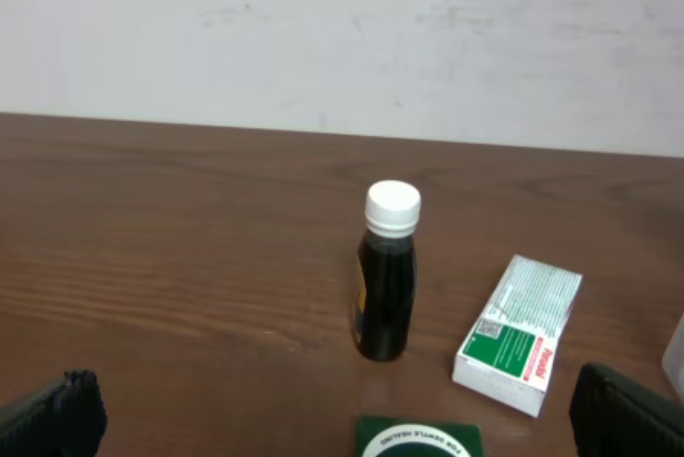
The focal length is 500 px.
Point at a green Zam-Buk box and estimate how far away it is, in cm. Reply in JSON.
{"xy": [416, 454], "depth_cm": 23.6}
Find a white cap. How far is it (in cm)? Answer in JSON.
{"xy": [391, 197], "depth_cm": 26.7}
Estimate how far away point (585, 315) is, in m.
0.355
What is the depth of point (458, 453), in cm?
23.5
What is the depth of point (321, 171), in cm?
53.4
